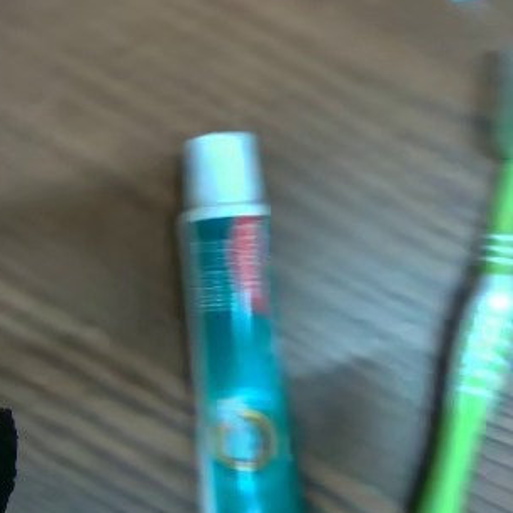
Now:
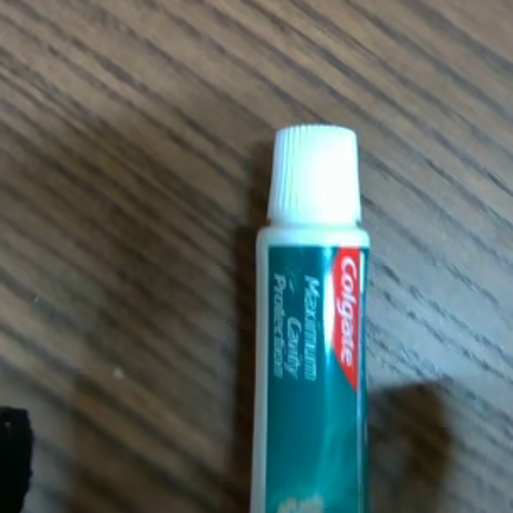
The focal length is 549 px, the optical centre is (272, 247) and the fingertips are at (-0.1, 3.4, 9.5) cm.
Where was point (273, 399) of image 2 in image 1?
[202, 330]
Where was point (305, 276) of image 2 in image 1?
[217, 240]
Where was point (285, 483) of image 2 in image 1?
[217, 387]
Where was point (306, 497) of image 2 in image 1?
[233, 394]
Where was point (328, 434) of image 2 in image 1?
[247, 348]
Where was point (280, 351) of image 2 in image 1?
[204, 295]
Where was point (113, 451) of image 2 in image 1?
[97, 389]
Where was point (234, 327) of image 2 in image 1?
[176, 288]
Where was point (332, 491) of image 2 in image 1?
[251, 387]
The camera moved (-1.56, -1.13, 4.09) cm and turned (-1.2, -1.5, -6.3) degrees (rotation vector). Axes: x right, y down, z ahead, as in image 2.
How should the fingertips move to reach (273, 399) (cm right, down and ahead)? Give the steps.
In image 1: (202, 330)
Lens distortion: small
Corrected for the turn = (202, 330) rotated by (1.2, 1.5, 6.3) degrees = (209, 311)
Shift in y = 311 - 399 = -88 px
Pixels from centre = 311 - 247 = 64 px
Depth = (focal length * move down - pixels from centre * move ahead) / shift = (549 * (-1.13) - 64 * 4.09) / (-88) = (-620.37 - 261.76) / (-88) = -882.13 / (-88) = 10.0 cm
Right of the camera = (x - centre x) * depth / focal length = (273 - 272) * 10.0 / 549 = 0.0 cm
Down from the camera = (y - centre y) * depth / focal length = (399 - 247) * 10.0 / 549 = 2.8 cm
From the fingertips = (right, down, depth) - fingertips = (0.0, 2.8, 10.0) - (-0.1, 3.4, 9.5) = (0.1, -0.6, 0.5) cm
Between the fingers? maybe
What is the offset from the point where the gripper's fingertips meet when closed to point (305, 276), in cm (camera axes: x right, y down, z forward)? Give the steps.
In image 1: (217, 240)
Lens distortion: small
Corrected for the turn = (217, 240) rotated by (1.2, 1.5, 6.3) degrees = (233, 223)
Shift in x = 233 - 305 = -72 px
Pixels from centre = 233 - 272 = -39 px
Depth = (focal length * move right - pixels from centre * move ahead) / shift = (549 * (-1.56) - (-39) * 4.09) / (-72) = (-856.44 - (-159.51)) / (-72) = -696.93 / (-72) = 9.7 cm
Right of the camera = (x - centre x) * depth / focal length = (305 - 272) * 9.7 / 549 = 0.6 cm
Down from the camera = (y - centre y) * depth / focal length = (276 - 247) * 9.7 / 549 = 0.5 cm
From the fingertips = (right, down, depth) - fingertips = (0.6, 0.5, 9.7) - (-0.1, 3.4, 9.5) = (0.7, -2.9, 0.2) cm
Between the fingers? no
